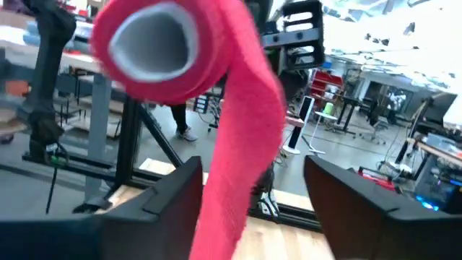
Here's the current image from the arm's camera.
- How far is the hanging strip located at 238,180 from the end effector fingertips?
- From the end effector fingertips to the hanging strip located at 238,180 it is 1.1 cm.
